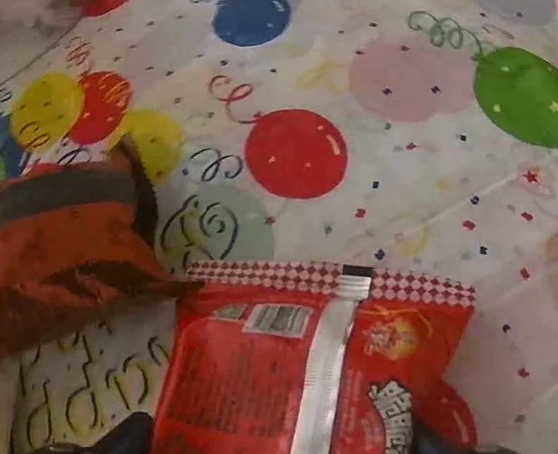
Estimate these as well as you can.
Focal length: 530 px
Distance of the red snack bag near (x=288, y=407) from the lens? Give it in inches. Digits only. 4.9
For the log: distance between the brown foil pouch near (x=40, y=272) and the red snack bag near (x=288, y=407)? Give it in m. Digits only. 0.096
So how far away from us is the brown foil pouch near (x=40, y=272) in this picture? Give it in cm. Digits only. 16.3
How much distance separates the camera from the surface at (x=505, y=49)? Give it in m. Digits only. 0.213
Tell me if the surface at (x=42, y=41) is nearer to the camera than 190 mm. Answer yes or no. no
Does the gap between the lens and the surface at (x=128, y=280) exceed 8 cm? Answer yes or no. yes
